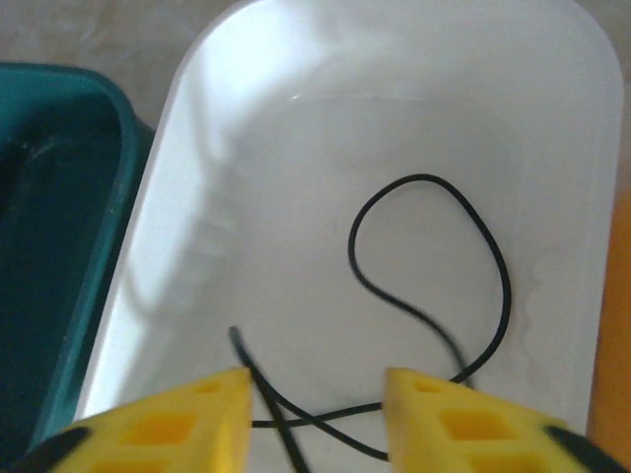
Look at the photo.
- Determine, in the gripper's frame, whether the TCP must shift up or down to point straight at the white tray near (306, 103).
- Move the gripper up.
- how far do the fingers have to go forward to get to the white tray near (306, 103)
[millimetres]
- About 153 millimetres along the axis.
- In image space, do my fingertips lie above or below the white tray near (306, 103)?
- In the picture, the fingertips are below the white tray near (306, 103).
